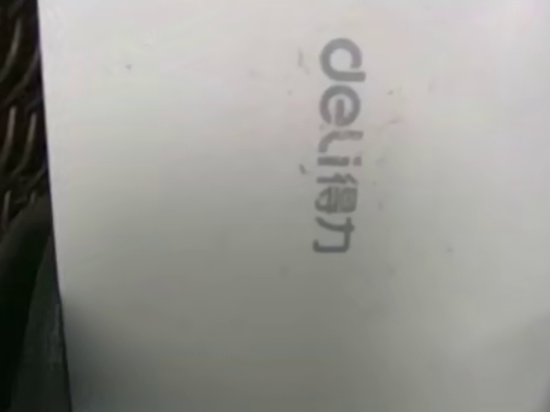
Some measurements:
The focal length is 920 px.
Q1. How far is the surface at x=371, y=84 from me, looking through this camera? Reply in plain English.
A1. Somewhere near 10.5 cm.

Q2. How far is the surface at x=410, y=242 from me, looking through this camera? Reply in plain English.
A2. Somewhere near 11.0 cm.

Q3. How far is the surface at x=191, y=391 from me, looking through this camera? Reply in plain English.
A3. Somewhere near 11.5 cm.

